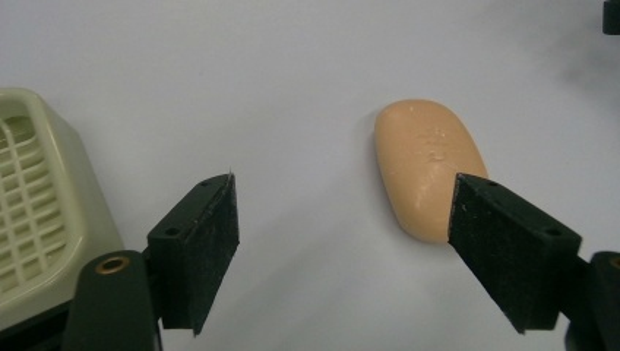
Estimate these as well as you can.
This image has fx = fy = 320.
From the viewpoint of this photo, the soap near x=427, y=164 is 163 millimetres away.
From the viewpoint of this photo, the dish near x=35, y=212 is 148 millimetres away.
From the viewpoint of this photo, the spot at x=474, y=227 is 86 millimetres away.
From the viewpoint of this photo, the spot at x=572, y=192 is 187 millimetres away.
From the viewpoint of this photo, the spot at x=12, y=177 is 155 millimetres away.
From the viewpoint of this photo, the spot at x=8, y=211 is 146 millimetres away.
